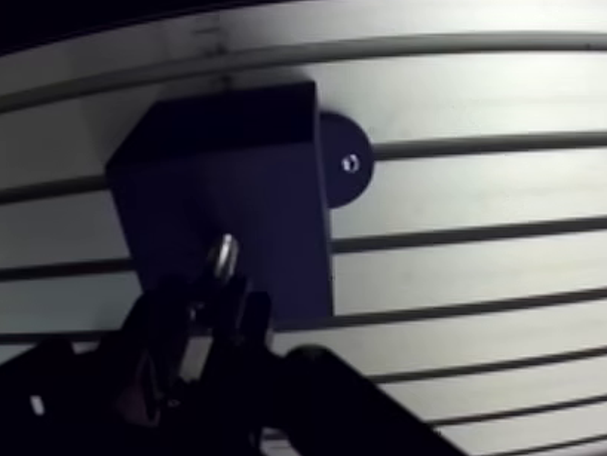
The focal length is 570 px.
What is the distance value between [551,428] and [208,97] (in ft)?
1.072

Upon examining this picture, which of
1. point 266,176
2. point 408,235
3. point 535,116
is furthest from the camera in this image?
point 408,235

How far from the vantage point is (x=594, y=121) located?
248 mm

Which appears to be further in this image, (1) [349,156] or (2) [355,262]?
(2) [355,262]

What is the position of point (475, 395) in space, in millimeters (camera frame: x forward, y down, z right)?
(348, 109, 112)

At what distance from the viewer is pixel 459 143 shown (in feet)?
0.866

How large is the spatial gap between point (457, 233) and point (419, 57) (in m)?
0.098

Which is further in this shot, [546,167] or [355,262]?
[355,262]

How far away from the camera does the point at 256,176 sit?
19.2 centimetres

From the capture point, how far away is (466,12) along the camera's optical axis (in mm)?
226

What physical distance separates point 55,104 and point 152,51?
0.056m

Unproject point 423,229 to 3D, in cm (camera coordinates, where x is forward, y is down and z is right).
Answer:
(28.2, 0.1, 6.0)

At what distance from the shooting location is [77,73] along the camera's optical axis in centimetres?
24.1

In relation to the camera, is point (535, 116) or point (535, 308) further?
point (535, 308)

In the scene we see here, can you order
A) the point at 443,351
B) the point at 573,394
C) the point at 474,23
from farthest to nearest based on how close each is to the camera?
the point at 573,394
the point at 443,351
the point at 474,23

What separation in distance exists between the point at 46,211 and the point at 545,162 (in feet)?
0.844

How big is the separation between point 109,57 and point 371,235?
157 mm

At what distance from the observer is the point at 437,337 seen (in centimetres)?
32.2

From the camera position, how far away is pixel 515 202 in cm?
27.3

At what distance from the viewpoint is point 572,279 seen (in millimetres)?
298

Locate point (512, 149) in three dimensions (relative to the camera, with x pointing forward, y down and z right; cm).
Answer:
(26.1, -3.9, 10.1)

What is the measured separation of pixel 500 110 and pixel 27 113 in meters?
0.226

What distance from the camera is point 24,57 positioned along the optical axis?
237 millimetres
